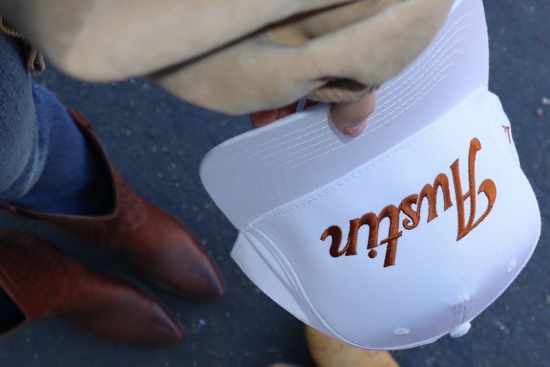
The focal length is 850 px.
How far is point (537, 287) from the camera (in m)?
0.99
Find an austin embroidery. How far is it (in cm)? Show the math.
Pixel: (414, 212)
Edges: (328, 252), (490, 180)
Size in pixels = sqrt((490 - 328)**2 + (252 - 180)**2) = 177 px
Actual size ~ 13.4 cm
Depth = focal length * actual size / size in pixels = 850 * 13.4 / 177 = 64.4 cm
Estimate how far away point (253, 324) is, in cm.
94.5
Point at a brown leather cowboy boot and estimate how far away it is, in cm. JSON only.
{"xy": [138, 233], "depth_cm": 84.6}
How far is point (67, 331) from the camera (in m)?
0.90
